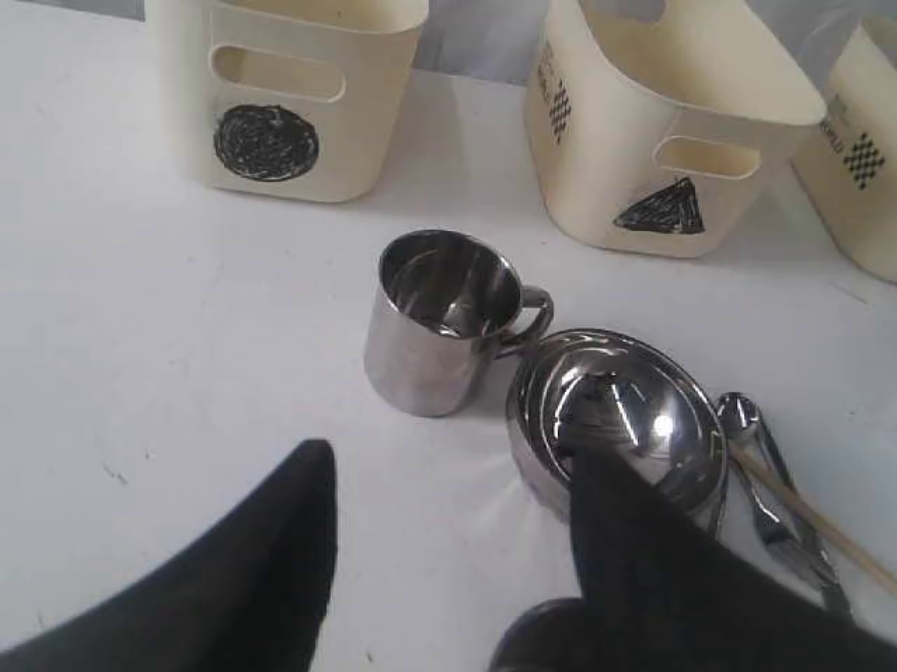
**Question:** If a vertical line swept across the image from right to left, which would it hit last: the steel mug at (453, 297) or the chopstick at (848, 546)?
**Answer:** the steel mug

**Question:** From the camera's view, to which side is the gripper displaced from the chopstick at (848, 546), right or left?
**Answer:** left

**Question:** If you read the photo like a line of Hebrew text, does the steel bowl at (593, 388) come before or after the middle?
**Answer:** before

